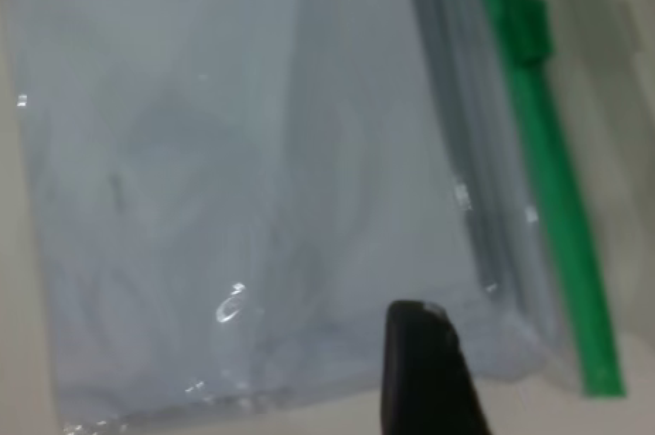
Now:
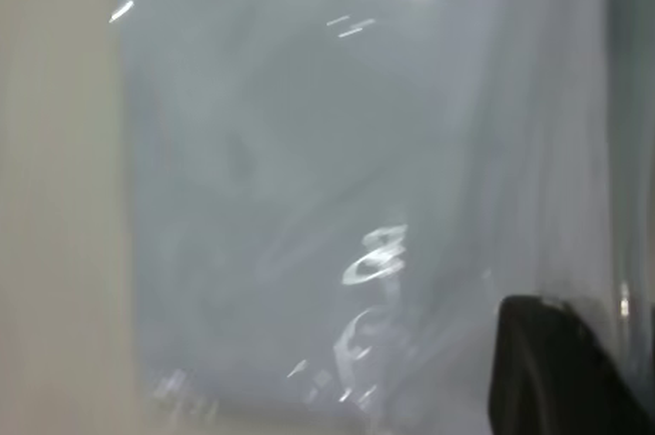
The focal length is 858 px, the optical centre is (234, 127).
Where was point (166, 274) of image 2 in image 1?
[67, 314]
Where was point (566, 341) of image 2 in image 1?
on the gripper
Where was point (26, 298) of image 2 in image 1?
out of view
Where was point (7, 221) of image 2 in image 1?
out of view
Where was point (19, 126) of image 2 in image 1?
out of view
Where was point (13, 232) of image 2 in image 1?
out of view
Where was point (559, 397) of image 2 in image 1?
on the gripper
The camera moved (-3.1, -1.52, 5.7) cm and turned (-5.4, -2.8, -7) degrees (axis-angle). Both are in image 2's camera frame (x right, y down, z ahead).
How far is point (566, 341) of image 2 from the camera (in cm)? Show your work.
Match in image 1: it moves with the camera, so can't triangulate
Depth ≈ 10.9 cm
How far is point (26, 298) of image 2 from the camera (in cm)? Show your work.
Match in image 1: out of view, so can't triangulate
Depth ≈ 37.3 cm
